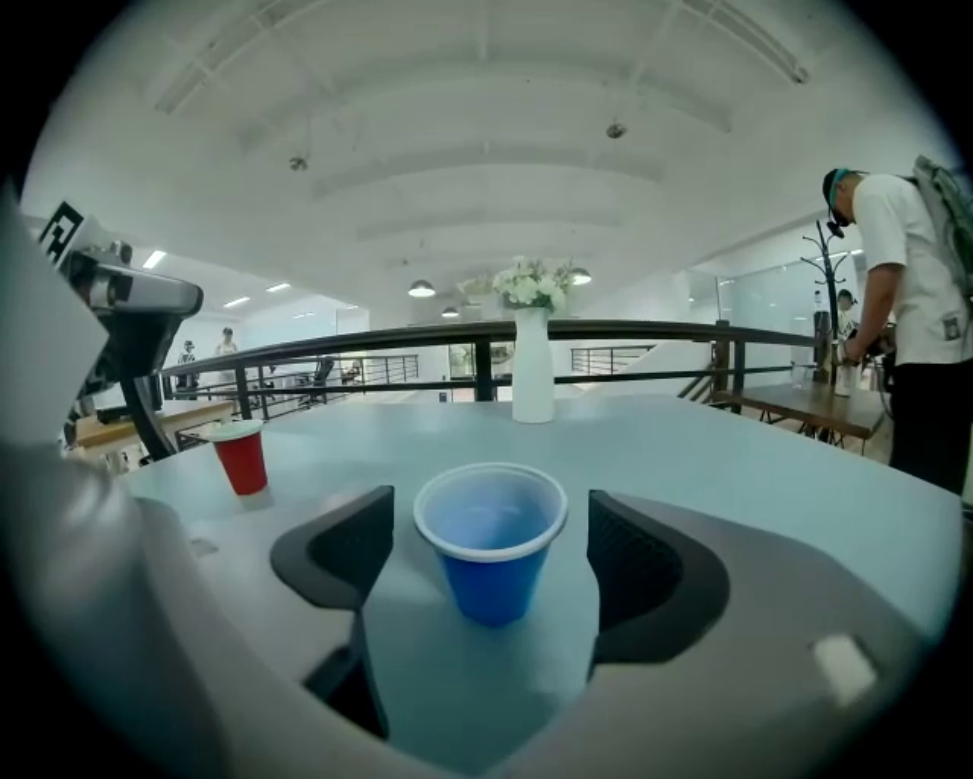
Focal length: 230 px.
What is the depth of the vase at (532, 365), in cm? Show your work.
Real size ≈ 8.1 cm
Edges: (514, 365), (552, 365)
Size in pixels = 552 - 514 = 38 px
Distance from the camera = focal length · real size / size in pixels = 230 · 8.1 / 38 = 49.0 cm
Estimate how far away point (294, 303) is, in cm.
474.3
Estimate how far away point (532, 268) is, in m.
0.42
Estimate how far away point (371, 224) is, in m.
3.61
